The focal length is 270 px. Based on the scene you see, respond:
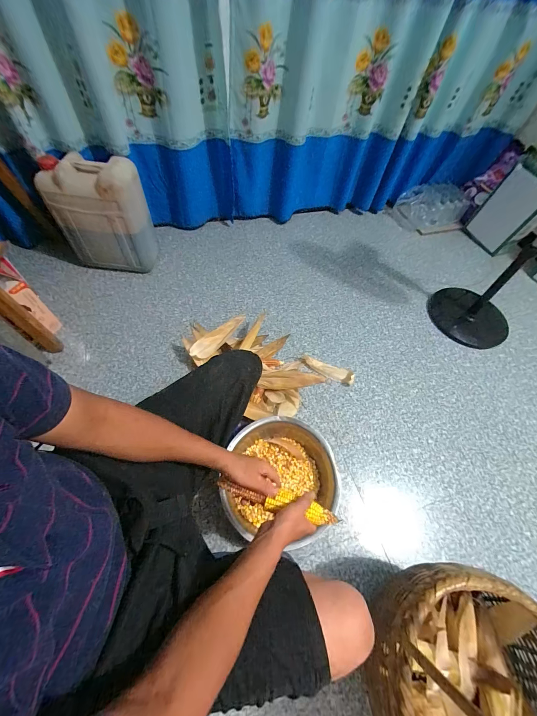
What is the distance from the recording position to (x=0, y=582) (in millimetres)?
195

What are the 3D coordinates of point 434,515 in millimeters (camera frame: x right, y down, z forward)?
(510, 485, 831)

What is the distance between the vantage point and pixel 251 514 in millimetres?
760

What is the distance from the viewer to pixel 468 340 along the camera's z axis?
4.085ft

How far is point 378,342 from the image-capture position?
1.153m

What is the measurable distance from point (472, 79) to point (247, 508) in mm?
1931

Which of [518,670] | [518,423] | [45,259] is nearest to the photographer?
[518,670]

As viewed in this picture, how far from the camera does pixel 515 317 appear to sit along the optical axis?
1.246 metres

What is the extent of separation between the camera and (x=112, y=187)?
0.901 metres

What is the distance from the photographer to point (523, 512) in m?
0.845

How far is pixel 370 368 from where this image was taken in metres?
1.085

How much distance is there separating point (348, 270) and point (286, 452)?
947mm

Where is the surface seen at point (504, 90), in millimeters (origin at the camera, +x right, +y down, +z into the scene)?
(1072, -1213, 1226)

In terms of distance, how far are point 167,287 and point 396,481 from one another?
1.149 m

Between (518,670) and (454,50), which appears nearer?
(518,670)

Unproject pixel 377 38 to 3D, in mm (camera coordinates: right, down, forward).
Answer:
(395, -1155, 979)

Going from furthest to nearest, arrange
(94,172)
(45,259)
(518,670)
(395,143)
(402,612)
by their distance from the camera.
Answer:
(395,143) > (45,259) > (94,172) > (518,670) > (402,612)

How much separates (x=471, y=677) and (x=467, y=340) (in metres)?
1.138

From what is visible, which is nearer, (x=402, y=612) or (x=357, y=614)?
(x=357, y=614)

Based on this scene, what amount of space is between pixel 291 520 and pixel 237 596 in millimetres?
143

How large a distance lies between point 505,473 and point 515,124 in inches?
66.00

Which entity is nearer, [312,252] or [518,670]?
[518,670]

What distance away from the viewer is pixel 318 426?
0.944 m
